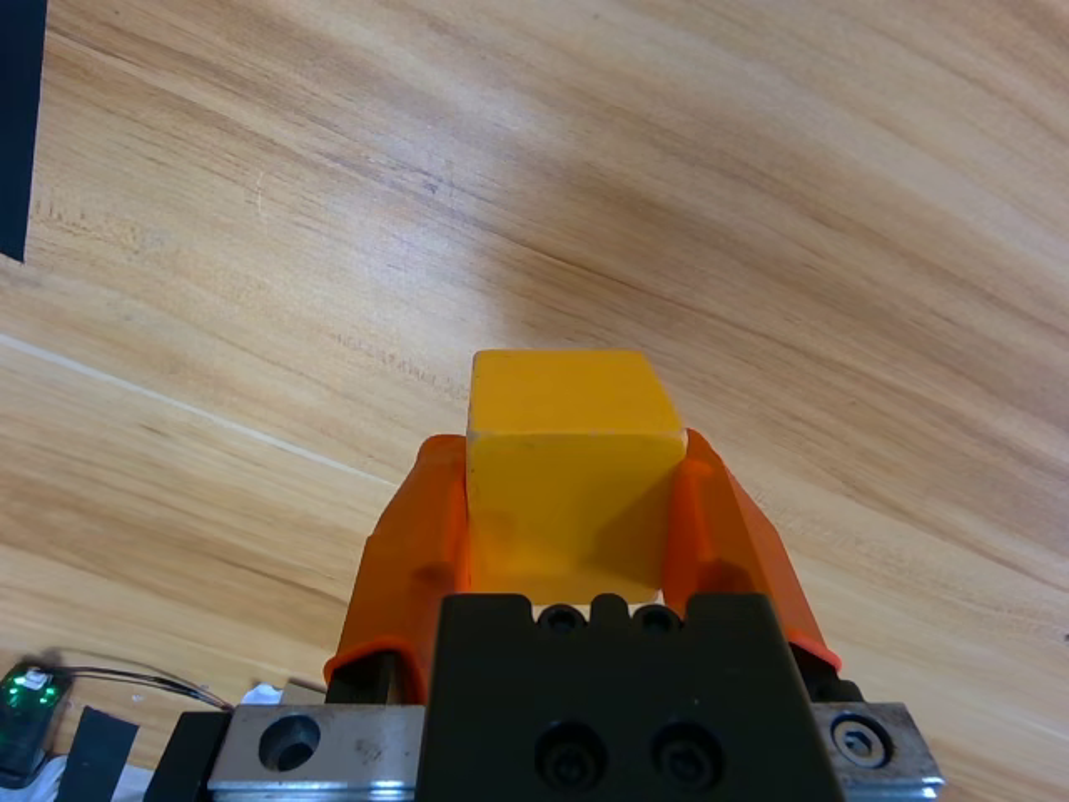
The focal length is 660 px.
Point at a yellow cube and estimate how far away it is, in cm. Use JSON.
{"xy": [577, 441], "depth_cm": 11.8}
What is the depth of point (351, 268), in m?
0.196
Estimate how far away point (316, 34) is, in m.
0.167
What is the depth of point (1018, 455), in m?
0.221
